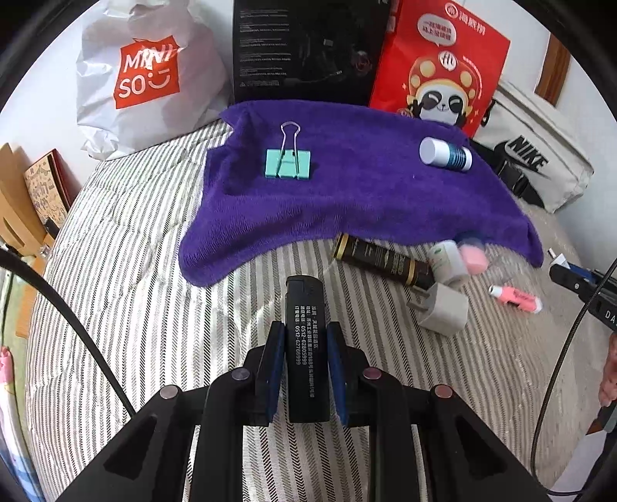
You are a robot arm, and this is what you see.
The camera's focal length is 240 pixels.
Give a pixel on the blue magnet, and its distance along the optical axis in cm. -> I can't spot any blue magnet.
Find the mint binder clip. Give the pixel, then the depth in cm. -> [287, 164], 20.5 centimeters
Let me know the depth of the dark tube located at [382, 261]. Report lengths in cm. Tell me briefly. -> 16.4 centimeters from the camera.
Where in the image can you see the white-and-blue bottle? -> [445, 153]
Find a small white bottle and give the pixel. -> [449, 261]
